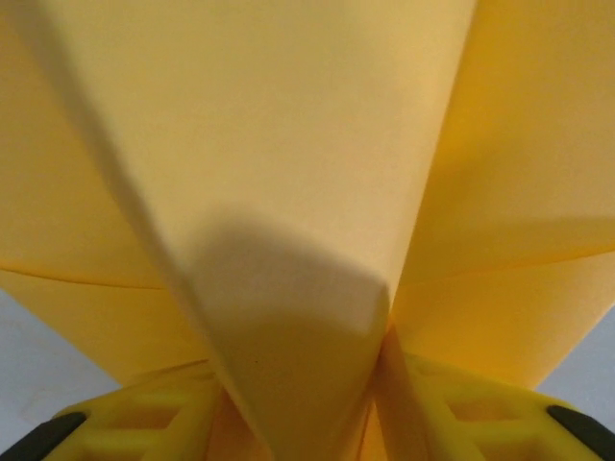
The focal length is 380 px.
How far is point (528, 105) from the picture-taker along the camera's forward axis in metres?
0.067

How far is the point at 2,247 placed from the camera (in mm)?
76

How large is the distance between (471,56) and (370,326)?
0.055 m

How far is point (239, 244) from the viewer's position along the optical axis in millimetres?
63

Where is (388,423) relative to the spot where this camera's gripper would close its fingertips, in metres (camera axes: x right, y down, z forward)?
(0.018, 0.011, -0.003)

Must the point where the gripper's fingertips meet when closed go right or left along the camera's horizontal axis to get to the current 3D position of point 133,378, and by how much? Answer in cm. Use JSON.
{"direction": "left", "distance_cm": 4.5}

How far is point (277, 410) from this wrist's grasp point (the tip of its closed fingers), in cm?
2.0

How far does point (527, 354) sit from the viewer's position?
0.085 metres

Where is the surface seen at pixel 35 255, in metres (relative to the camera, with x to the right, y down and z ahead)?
(-0.056, 0.005, 0.077)

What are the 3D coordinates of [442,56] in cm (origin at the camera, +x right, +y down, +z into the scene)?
(2.3, -3.0, 6.4)

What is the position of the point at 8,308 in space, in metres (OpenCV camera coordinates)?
(-0.068, 0.018, 0.085)

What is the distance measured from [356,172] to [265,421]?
0.170 feet

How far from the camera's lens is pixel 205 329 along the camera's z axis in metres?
0.065

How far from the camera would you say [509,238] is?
0.249 feet

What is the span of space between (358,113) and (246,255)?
0.101ft

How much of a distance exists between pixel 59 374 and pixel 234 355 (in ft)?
0.183

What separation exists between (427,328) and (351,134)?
47mm

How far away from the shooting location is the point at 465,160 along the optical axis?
0.071 m

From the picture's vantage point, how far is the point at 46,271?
7.9cm

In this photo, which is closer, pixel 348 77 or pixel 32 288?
pixel 348 77

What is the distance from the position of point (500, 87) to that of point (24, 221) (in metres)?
0.094

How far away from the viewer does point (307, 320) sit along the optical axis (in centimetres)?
7.2
